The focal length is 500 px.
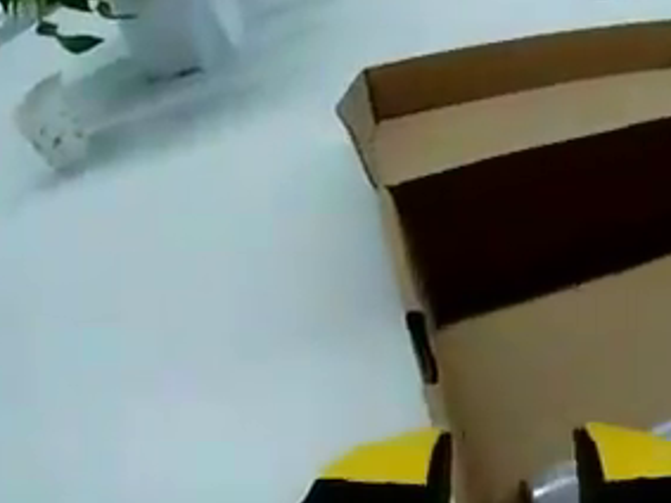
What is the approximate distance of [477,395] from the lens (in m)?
0.233

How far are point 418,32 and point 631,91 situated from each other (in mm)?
238

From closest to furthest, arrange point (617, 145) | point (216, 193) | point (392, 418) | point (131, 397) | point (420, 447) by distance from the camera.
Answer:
1. point (420, 447)
2. point (617, 145)
3. point (392, 418)
4. point (131, 397)
5. point (216, 193)

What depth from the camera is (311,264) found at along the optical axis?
0.316m

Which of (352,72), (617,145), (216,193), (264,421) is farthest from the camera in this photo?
(352,72)

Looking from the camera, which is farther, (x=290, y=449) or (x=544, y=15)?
(x=544, y=15)

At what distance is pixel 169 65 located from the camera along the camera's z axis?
0.510 meters

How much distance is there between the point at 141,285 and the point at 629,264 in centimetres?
32.8

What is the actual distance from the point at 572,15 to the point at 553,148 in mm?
293

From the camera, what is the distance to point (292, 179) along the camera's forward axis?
36.5 cm

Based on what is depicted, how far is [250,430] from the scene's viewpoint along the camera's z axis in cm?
26.6

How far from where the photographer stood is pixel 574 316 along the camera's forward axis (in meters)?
0.237

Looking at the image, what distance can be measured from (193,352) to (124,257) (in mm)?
120

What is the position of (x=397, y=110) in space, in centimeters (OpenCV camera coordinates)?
(4.1, -9.8, 34.1)

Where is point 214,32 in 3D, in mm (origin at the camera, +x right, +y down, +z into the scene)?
(-144, -221, 491)

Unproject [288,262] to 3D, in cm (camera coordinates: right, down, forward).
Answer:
(-3.1, 0.7, 32.2)

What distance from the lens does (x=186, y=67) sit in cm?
51.4

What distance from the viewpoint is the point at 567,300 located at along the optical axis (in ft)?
0.799

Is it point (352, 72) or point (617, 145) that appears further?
point (352, 72)

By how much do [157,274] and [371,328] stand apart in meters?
0.173

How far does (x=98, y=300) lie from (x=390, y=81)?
27.5 cm

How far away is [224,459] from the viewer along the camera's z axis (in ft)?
0.856

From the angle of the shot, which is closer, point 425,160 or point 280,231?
point 425,160
